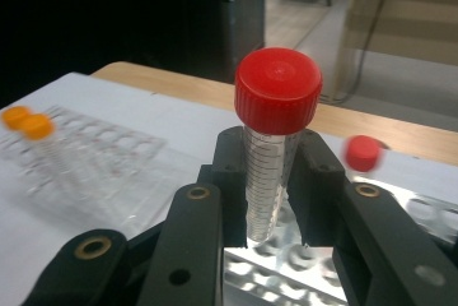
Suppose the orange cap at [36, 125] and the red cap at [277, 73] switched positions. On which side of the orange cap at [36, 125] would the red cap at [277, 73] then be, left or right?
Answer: left
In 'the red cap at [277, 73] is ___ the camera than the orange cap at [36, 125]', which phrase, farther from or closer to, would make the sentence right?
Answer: closer to
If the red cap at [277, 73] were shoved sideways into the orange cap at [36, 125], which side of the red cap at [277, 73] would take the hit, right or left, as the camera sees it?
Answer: left
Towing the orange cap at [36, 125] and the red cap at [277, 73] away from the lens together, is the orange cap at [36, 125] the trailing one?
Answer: no
